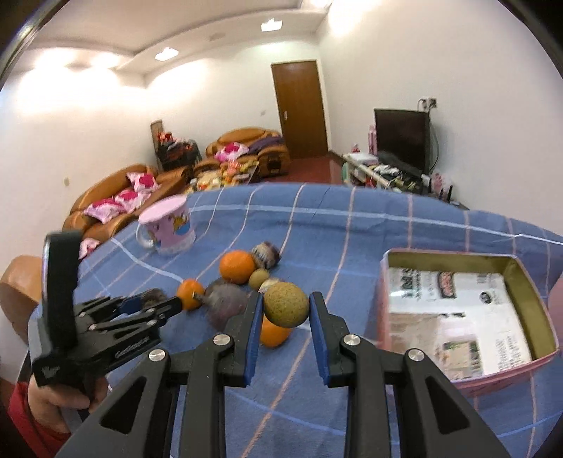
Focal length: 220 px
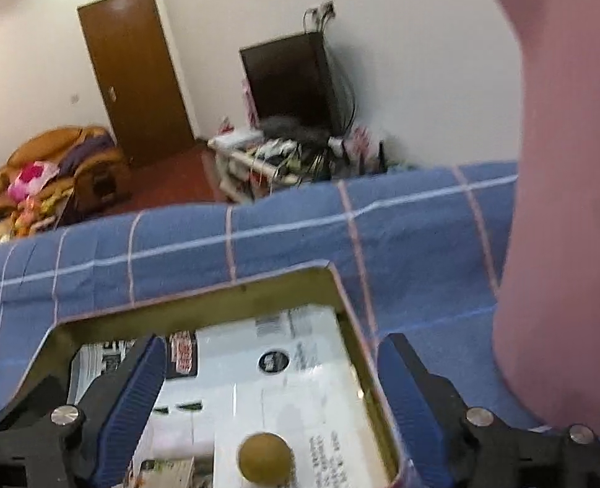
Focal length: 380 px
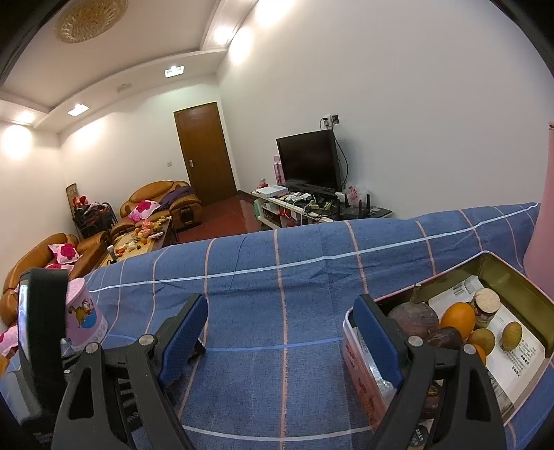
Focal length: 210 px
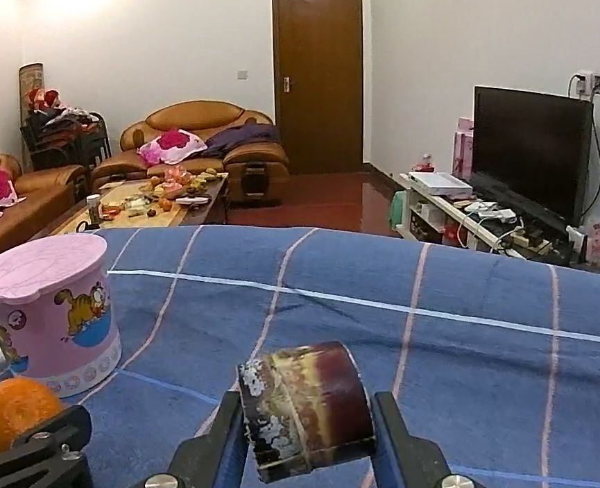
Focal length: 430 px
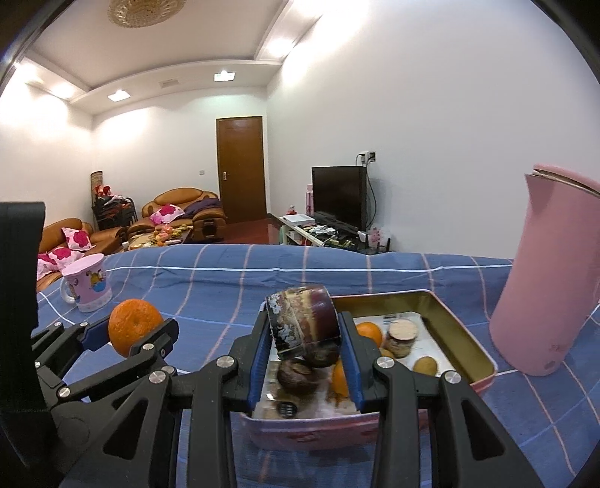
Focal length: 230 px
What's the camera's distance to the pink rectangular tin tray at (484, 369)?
roughly 135mm
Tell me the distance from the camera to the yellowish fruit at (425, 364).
roughly 171mm
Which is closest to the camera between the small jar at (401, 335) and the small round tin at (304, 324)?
the small round tin
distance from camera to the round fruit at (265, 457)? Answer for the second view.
roughly 148mm
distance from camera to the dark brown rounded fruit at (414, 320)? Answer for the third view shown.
roughly 125mm
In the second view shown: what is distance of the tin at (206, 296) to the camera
roughly 234mm
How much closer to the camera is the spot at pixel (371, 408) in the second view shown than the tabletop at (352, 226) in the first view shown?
112mm
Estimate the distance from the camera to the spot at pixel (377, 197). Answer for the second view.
roughly 270mm
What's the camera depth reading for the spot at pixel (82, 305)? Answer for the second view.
roughly 286mm
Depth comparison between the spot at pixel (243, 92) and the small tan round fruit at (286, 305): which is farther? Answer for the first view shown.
the spot at pixel (243, 92)
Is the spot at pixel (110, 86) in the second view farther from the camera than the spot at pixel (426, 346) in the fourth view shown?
yes
